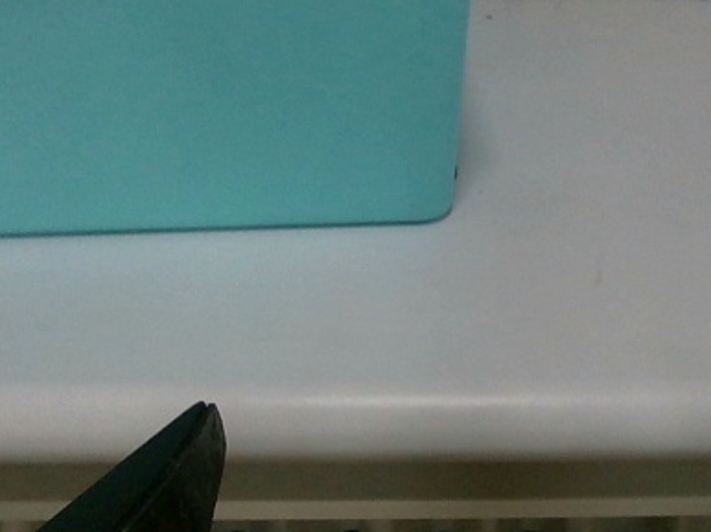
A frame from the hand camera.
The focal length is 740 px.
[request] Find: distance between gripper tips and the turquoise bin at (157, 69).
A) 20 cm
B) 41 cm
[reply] A) 20 cm
